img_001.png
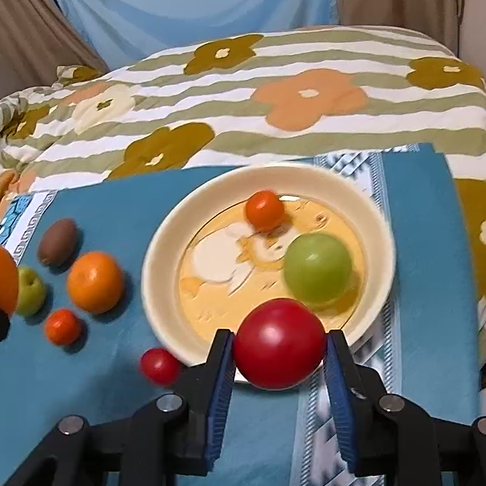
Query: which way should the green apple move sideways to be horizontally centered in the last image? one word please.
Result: right
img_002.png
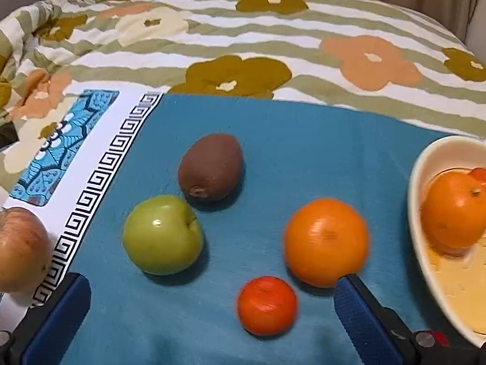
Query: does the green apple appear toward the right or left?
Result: left
